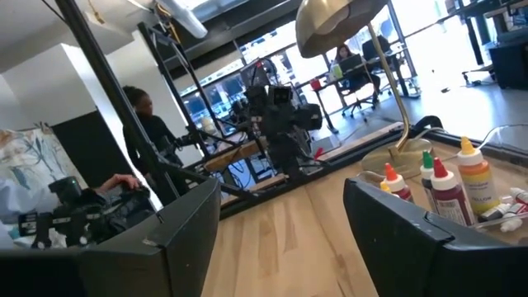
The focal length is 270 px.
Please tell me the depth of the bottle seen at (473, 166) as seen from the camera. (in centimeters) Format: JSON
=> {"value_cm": 36.6}
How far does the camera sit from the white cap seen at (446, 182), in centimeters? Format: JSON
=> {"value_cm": 34.0}
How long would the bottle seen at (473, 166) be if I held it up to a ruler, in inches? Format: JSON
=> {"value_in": 4.2}
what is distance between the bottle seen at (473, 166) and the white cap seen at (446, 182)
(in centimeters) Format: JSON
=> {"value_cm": 6.4}
